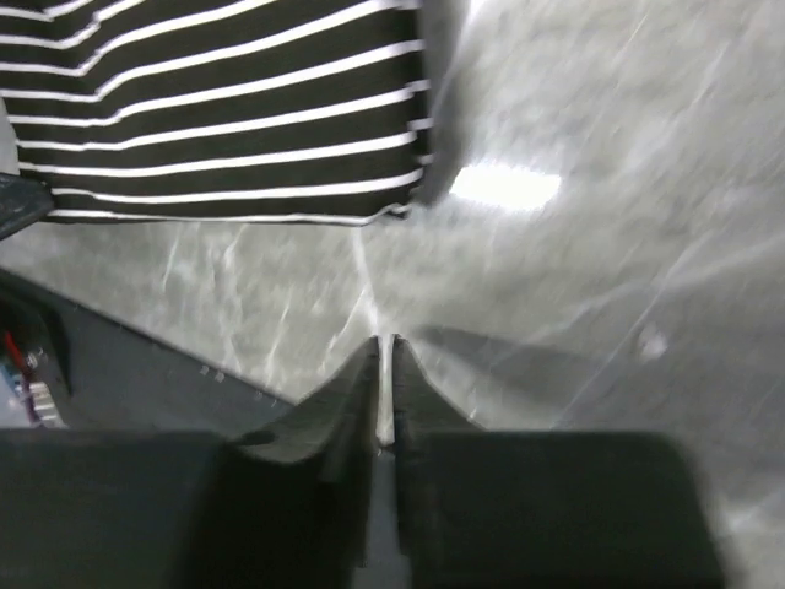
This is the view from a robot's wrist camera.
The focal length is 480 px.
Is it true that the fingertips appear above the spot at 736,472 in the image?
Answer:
yes
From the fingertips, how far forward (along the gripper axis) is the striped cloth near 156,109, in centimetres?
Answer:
7.6
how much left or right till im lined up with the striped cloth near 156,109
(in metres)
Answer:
0.082 to the left
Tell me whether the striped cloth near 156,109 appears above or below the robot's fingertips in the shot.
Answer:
above
